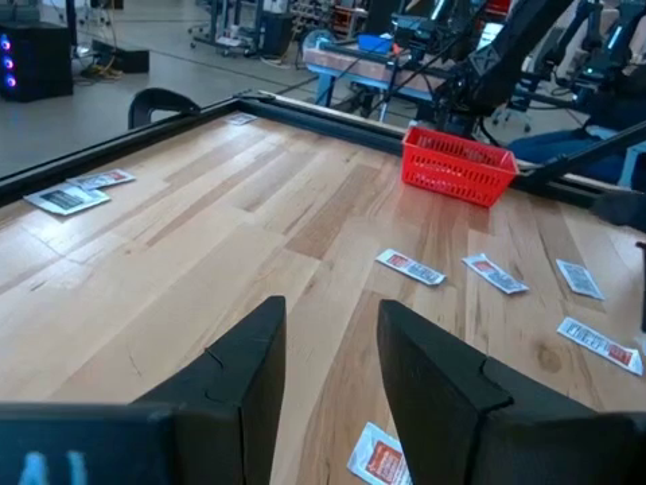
Horizontal direction for moving the thin white packet at 392,257 to the red-printed packet at 625,356? (left/right)
a. right
b. left
a. right
Looking from the thin white packet at 392,257 in the image, is the red-printed packet at 625,356 up or down?
a. down
b. up
a. down
